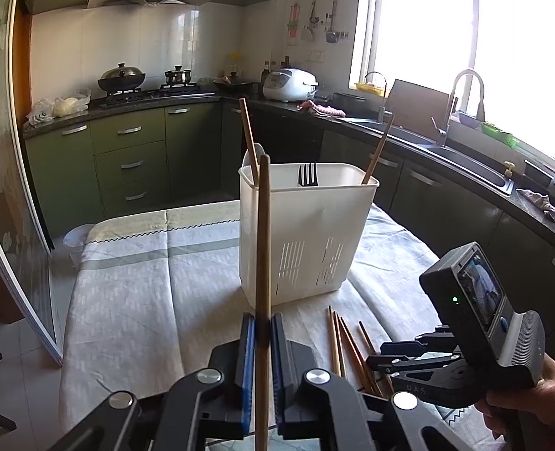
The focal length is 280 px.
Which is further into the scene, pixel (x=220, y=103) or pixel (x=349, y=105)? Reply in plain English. Farther: pixel (x=220, y=103)
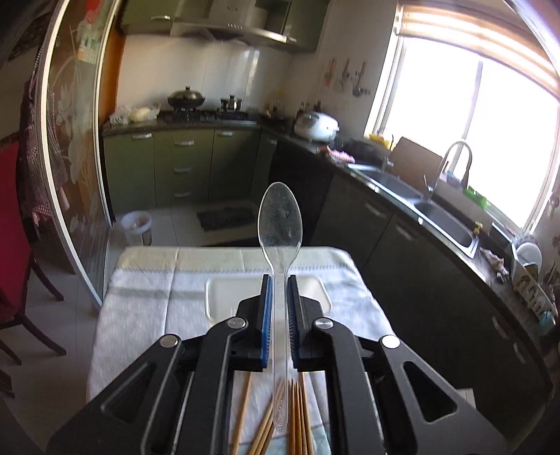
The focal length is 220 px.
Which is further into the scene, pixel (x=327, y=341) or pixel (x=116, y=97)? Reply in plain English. Farther: pixel (x=116, y=97)
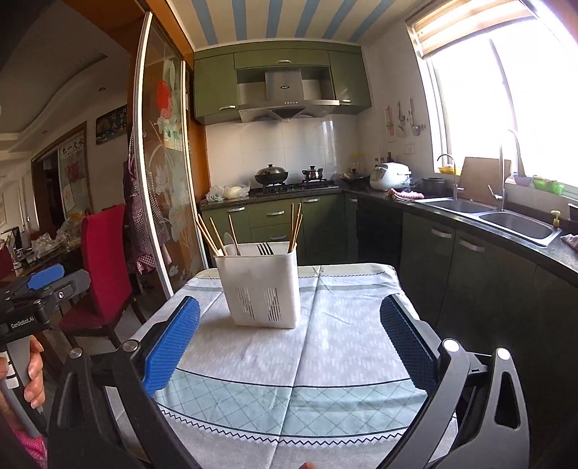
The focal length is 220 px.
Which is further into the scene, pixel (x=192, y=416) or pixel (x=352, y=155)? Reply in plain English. Farther: pixel (x=352, y=155)
